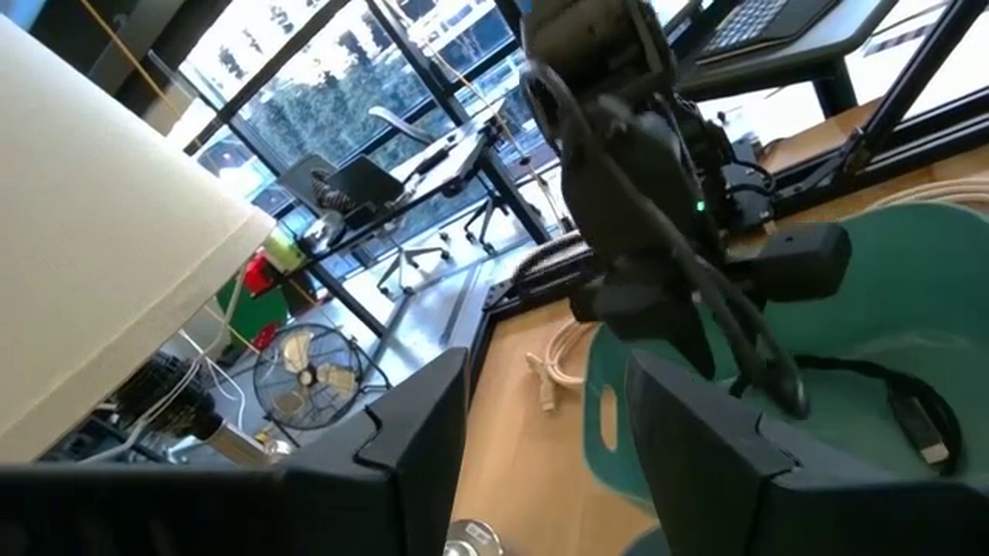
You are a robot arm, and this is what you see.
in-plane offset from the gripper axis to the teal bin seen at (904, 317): 303 millimeters right / 100 millimeters down
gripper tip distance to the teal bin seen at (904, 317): 409 millimeters
